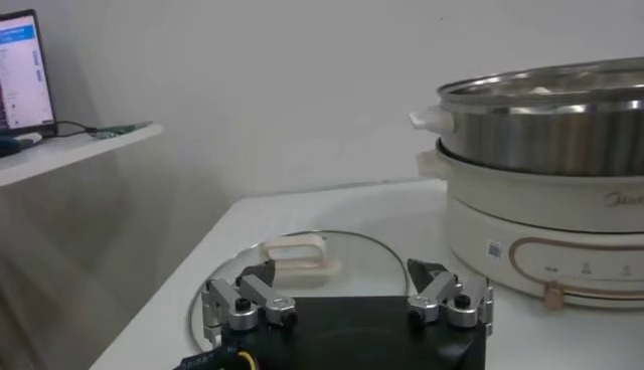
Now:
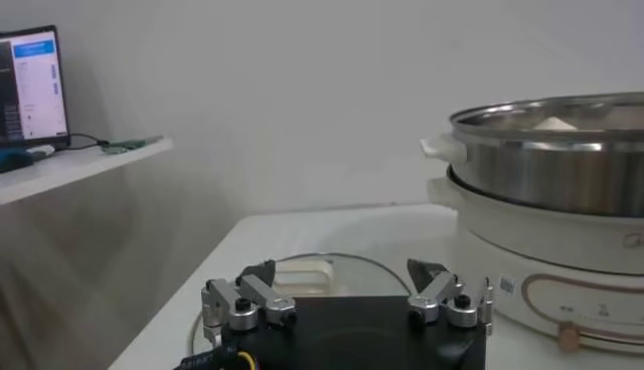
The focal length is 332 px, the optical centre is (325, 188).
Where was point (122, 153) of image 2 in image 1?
[111, 137]
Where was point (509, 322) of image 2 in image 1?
[498, 287]
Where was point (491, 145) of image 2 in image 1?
[478, 113]
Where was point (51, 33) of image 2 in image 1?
[30, 18]
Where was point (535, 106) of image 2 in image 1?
[522, 77]
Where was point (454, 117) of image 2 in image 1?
[442, 89]
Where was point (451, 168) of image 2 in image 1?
[440, 141]
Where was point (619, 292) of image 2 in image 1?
[601, 250]
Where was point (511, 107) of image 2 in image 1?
[498, 79]
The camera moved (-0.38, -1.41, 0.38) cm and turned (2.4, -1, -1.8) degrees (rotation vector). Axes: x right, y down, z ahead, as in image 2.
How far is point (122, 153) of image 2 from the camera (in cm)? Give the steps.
Same point in image 1: (111, 137)
Lens distortion: small
With the camera's turn undone = (111, 137) rotated by (-2.4, 1, 1.8) degrees = (122, 145)
Shift in y = 145 - 153 = -8 px, too small to triangulate
Depth by eye ≈ 52.9 cm
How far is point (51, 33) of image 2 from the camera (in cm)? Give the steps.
Same point in image 1: (30, 18)
Lens distortion: small
With the camera's turn undone = (30, 18) rotated by (-2.4, 1, 1.8) degrees = (51, 29)
Shift in y = 29 - 33 = -4 px, too small to triangulate
Depth by eye ≈ 71.4 cm
